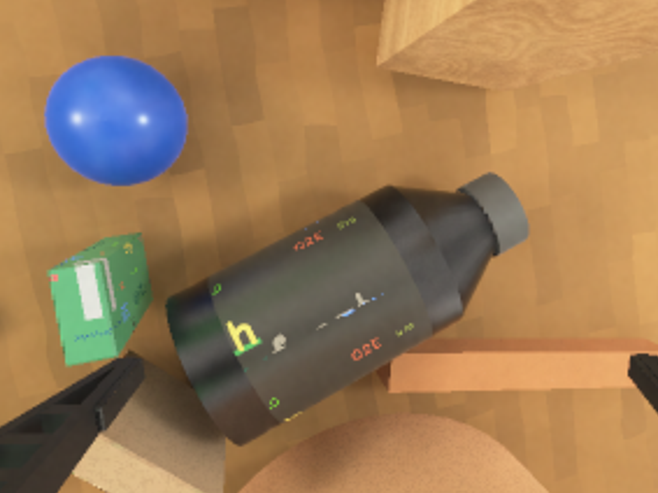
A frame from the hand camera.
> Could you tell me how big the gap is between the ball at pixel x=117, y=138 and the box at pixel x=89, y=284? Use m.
0.019 m.
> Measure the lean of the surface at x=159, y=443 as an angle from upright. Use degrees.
0 degrees.
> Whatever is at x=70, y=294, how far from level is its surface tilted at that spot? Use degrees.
0 degrees.
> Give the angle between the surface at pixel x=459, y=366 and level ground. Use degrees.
1 degree.
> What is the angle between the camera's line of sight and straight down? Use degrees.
13 degrees.
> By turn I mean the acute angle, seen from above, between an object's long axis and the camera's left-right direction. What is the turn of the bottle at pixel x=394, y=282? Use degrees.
27 degrees.
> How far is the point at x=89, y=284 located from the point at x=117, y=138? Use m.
0.046 m.
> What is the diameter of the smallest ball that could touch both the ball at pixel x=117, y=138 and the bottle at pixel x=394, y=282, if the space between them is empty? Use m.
0.038 m.
